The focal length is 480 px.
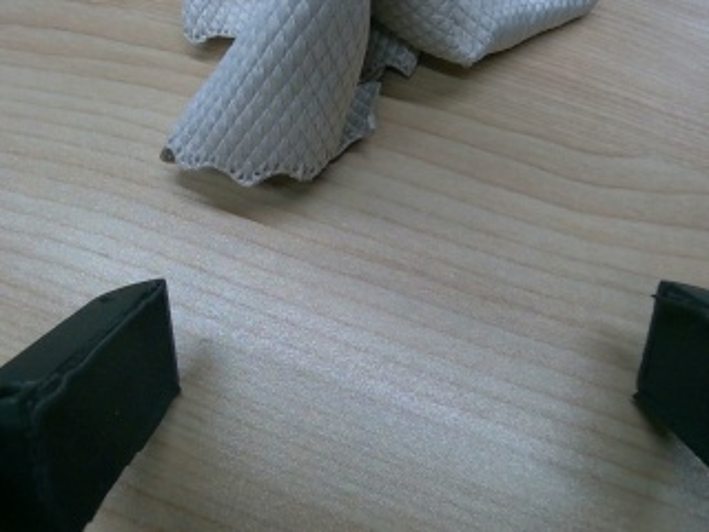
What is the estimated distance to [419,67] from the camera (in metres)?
0.13

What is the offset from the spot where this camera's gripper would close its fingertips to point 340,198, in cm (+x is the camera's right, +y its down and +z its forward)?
(-1.4, -2.3, 0.3)

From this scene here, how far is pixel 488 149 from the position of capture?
0.398 feet

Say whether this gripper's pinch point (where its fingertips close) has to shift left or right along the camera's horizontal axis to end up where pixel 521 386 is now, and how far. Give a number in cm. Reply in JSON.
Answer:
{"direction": "right", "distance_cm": 2.2}

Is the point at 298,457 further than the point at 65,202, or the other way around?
the point at 65,202

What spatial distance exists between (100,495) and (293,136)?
0.07m

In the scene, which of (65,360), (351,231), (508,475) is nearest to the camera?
(65,360)

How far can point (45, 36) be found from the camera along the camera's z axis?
0.473 ft

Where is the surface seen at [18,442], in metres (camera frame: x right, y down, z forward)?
(-0.035, 0.018, 0.050)

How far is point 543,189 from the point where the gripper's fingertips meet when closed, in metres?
0.04

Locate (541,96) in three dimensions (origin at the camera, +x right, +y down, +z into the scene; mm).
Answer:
(51, -46, 129)

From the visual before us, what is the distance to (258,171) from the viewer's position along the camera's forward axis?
4.19 inches

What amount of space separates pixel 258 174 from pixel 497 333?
0.203ft

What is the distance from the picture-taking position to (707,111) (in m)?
0.12

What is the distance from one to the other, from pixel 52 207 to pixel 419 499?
0.11 meters

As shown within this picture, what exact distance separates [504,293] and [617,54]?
3.38 inches

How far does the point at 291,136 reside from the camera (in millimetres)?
105

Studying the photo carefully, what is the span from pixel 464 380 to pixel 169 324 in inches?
2.21

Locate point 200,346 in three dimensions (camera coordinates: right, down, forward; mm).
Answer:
(-32, 17, 100)

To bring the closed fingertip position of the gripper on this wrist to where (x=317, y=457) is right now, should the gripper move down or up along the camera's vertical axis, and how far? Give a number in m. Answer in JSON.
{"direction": "down", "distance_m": 0.029}

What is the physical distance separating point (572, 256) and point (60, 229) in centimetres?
11.8

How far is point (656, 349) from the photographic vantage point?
0.08 m

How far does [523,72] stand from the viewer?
133mm

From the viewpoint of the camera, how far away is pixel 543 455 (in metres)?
0.09

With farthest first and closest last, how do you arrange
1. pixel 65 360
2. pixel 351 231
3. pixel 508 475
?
pixel 351 231 → pixel 508 475 → pixel 65 360

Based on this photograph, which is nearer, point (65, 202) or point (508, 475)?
point (508, 475)

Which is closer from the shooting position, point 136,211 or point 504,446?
point 504,446
